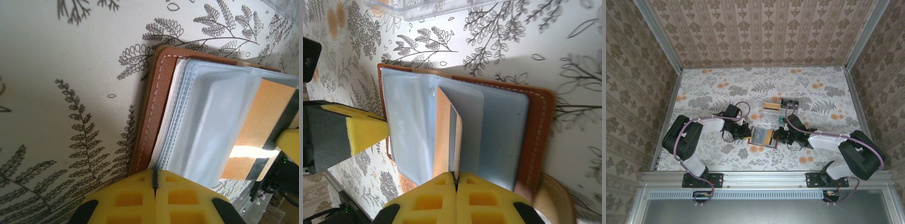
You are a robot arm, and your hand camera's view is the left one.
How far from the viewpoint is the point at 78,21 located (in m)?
0.048

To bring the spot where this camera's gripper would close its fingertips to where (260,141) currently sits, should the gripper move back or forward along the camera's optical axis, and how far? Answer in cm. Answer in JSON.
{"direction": "forward", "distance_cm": 5.0}

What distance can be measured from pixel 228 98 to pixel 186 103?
0.104ft

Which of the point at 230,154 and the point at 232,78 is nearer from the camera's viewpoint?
the point at 232,78

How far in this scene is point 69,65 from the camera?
0.051 meters

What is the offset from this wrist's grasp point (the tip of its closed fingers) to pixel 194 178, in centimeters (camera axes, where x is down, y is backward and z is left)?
(0.7, -2.0, -2.5)

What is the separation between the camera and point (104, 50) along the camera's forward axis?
0.056m

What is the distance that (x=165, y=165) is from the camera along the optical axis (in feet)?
0.299

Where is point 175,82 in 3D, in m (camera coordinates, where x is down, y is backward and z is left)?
(-0.012, -0.073, -0.010)

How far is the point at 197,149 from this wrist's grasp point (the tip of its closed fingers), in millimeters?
28

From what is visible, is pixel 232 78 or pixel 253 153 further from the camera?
pixel 253 153

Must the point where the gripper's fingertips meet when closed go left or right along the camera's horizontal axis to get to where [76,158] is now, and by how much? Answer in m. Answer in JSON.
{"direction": "left", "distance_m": 0.028}

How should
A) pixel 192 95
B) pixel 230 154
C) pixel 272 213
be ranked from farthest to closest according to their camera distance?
pixel 272 213 → pixel 230 154 → pixel 192 95

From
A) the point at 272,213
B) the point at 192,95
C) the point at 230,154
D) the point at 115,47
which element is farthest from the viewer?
the point at 272,213

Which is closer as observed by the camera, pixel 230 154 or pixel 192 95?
pixel 192 95

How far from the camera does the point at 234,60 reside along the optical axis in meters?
0.097

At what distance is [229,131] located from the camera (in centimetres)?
11.7

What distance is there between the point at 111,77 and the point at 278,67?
0.591 ft

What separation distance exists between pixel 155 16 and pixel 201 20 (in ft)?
0.087

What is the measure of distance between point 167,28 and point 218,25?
0.112 ft

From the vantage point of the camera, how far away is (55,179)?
0.205 feet

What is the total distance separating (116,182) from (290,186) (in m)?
0.432

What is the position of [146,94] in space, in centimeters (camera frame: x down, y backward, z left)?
(-0.7, -7.3, 0.2)

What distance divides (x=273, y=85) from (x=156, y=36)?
97 millimetres

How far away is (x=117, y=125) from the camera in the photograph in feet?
0.233

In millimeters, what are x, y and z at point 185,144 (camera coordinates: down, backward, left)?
(16, -92, -17)

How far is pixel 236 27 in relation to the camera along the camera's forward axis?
0.098 metres
